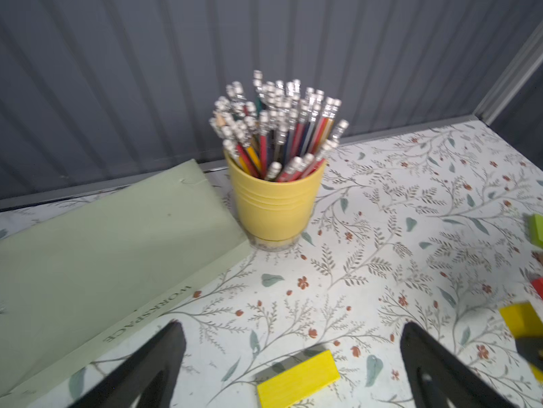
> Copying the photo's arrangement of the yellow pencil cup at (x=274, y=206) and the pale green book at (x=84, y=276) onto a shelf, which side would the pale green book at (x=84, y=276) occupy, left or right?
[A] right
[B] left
[B]
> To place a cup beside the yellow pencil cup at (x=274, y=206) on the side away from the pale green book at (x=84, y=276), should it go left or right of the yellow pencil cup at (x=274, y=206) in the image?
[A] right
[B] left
[A]
